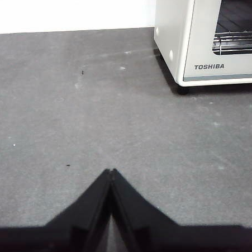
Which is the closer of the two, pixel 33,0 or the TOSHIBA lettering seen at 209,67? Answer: TOSHIBA lettering seen at 209,67
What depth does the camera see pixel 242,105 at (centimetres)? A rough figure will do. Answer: 37
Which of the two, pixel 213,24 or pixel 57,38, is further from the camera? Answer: pixel 57,38
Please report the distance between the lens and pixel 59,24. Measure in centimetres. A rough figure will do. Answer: 67
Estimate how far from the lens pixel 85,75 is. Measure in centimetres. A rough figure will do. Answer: 46
